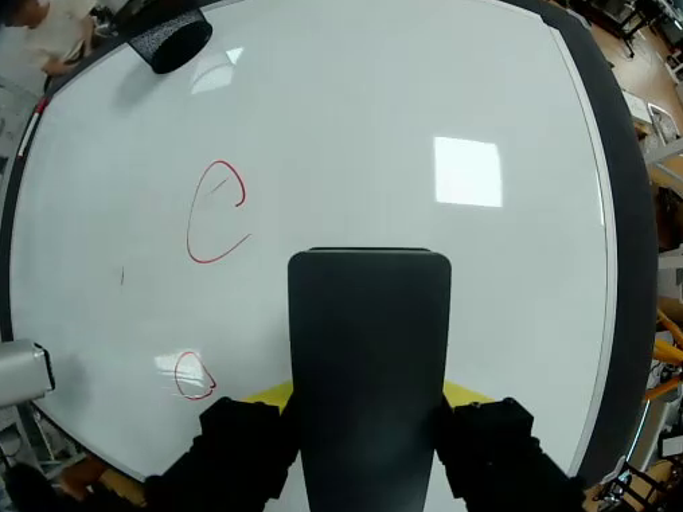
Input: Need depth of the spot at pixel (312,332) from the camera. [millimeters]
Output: 84 millimeters
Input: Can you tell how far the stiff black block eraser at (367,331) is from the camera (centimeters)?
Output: 8.3 centimeters
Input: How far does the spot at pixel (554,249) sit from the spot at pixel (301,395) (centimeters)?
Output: 20.7 centimeters
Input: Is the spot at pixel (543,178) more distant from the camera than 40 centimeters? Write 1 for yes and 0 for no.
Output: 0
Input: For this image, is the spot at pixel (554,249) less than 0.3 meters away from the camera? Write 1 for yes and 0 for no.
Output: 1
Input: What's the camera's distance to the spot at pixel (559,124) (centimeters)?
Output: 18.1 centimeters
